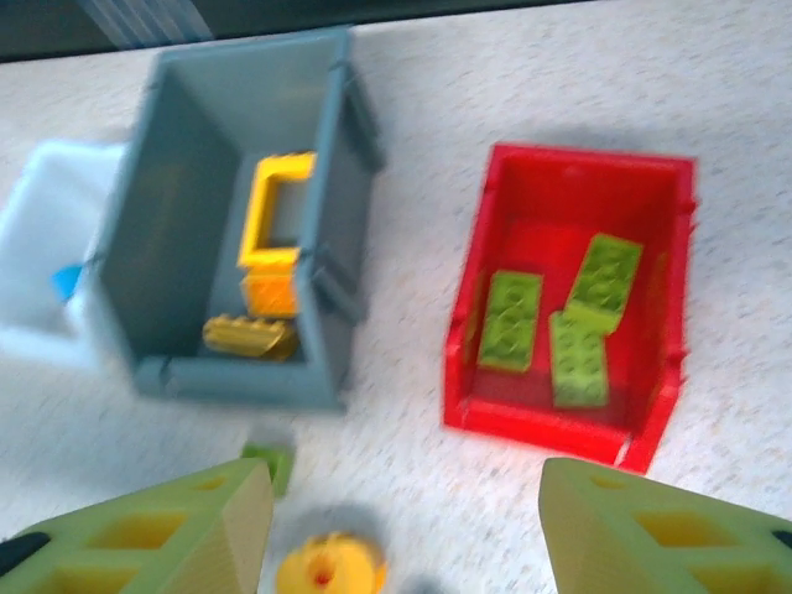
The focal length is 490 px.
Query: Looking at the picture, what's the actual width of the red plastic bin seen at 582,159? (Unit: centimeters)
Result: 11.9 centimetres
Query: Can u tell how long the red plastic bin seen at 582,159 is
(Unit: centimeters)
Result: 18.2 centimetres
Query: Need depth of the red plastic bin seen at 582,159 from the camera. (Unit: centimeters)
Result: 29.4 centimetres
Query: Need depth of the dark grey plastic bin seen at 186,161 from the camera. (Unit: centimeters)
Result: 37.5 centimetres
